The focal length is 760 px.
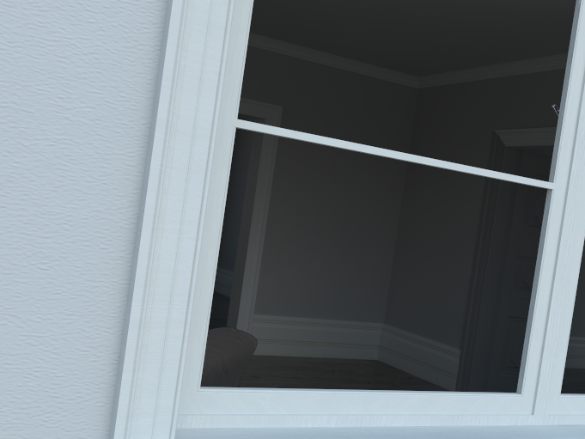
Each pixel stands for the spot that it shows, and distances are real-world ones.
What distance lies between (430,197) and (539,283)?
16.0 feet

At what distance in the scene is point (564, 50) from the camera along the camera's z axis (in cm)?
554

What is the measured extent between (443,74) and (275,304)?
2580 mm

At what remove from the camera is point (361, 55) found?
22.0 feet

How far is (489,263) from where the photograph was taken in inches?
243

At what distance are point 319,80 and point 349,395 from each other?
17.3 ft

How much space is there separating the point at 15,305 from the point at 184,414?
485 mm

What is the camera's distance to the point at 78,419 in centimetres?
143

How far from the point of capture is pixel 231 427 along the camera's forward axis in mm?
1723

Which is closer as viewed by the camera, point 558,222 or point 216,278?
point 558,222

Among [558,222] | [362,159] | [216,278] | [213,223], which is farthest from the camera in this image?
[216,278]

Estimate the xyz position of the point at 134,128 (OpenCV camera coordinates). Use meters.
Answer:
(-0.30, -0.17, 1.44)

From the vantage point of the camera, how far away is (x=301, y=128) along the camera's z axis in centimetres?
683

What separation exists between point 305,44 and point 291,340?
2.62 metres

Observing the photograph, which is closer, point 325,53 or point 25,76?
point 25,76

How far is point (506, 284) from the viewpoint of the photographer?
6.24m

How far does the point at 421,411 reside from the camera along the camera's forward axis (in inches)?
77.7

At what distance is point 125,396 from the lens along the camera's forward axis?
144cm

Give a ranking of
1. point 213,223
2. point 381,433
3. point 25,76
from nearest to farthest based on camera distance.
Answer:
point 25,76 < point 213,223 < point 381,433

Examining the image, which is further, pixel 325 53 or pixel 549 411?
pixel 325 53

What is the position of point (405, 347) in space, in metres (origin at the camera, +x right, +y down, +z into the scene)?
(1.04, 1.18, 6.96)

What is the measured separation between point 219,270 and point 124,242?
9.80m

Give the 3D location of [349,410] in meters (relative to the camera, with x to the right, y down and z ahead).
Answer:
(0.14, 0.47, 1.87)
